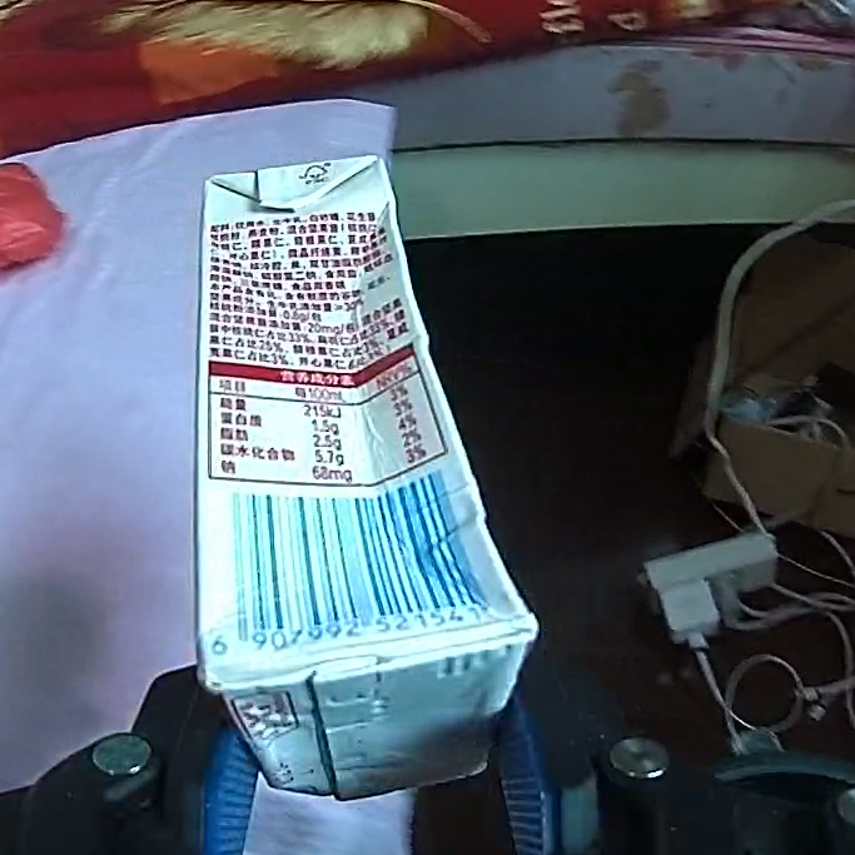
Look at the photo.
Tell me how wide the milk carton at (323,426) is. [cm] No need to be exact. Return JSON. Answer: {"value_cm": 4}
